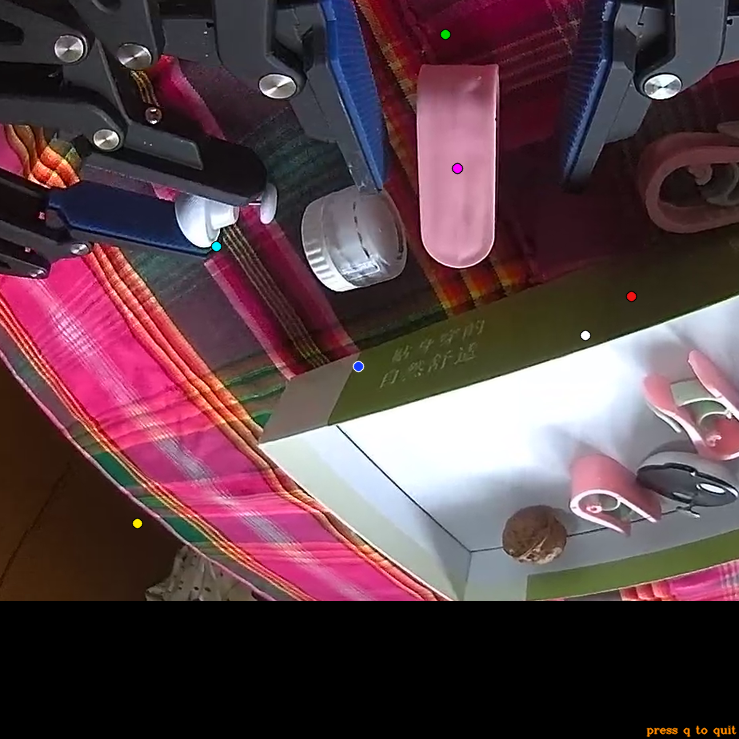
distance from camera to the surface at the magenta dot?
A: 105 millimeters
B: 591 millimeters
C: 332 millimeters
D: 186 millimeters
A
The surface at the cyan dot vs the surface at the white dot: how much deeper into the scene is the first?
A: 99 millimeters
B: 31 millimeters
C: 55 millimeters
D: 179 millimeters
C
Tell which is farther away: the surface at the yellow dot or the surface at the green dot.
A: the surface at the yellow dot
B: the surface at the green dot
A
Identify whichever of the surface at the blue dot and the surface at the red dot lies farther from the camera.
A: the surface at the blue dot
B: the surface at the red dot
A
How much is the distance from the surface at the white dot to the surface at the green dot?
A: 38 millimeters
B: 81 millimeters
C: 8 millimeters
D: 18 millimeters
B
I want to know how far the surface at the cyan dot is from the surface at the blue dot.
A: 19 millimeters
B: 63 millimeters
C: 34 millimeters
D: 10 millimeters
B
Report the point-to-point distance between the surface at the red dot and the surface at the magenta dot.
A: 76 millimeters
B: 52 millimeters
B
